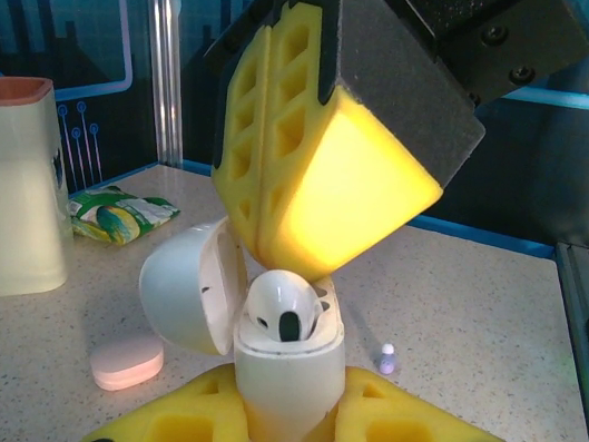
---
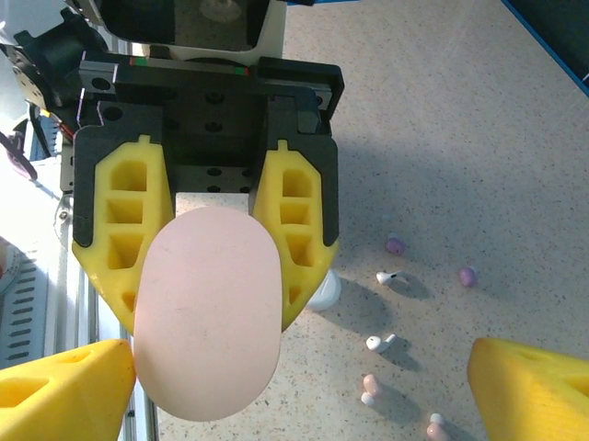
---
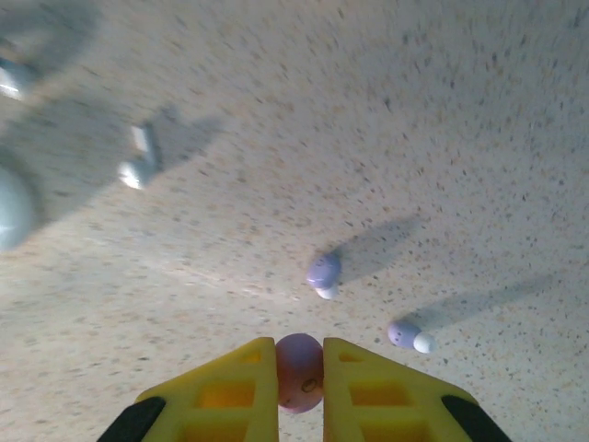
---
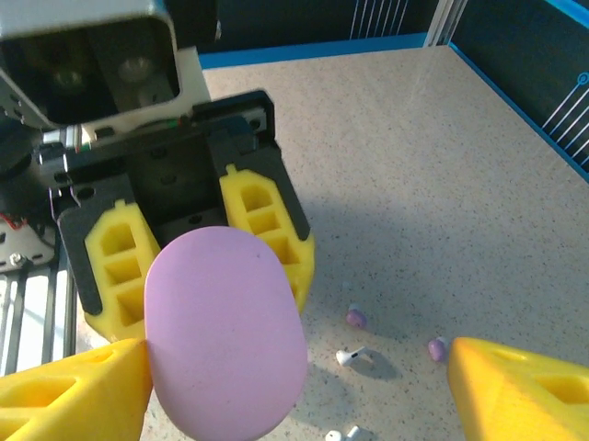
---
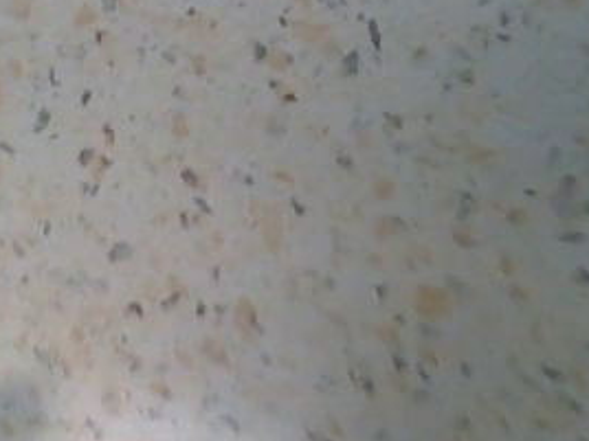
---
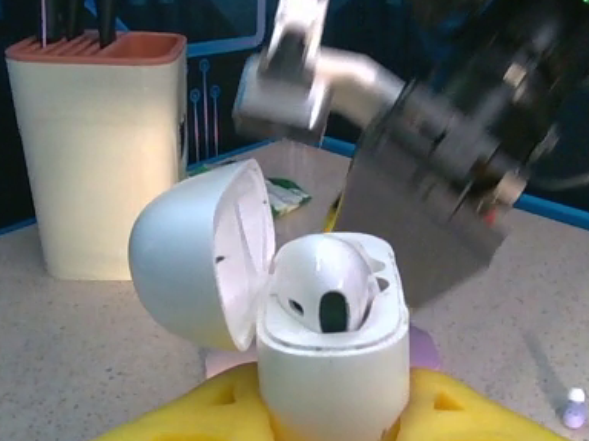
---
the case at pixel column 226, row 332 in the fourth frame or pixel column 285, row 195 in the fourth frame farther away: Pixel column 285, row 195 in the fourth frame.
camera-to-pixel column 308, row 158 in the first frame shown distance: 8.4 cm.
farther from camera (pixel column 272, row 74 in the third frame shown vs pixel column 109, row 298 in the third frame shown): Pixel column 109, row 298 in the third frame shown.
